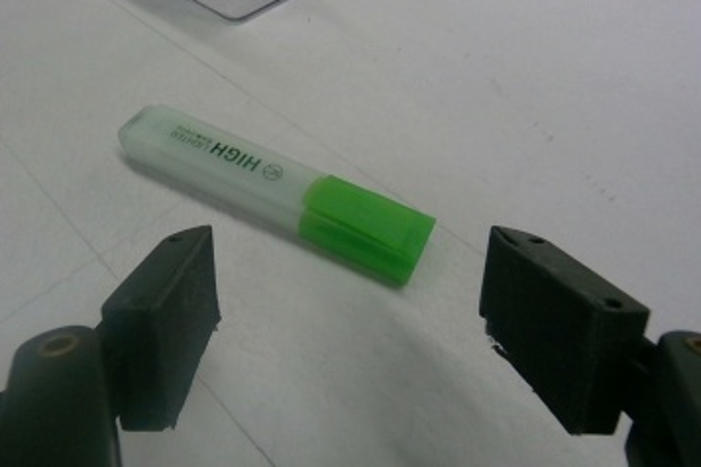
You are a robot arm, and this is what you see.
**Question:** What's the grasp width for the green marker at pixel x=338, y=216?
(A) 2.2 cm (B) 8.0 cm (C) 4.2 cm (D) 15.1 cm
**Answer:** (A) 2.2 cm

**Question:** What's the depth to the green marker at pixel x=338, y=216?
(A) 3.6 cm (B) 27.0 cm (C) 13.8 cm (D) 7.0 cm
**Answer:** (C) 13.8 cm

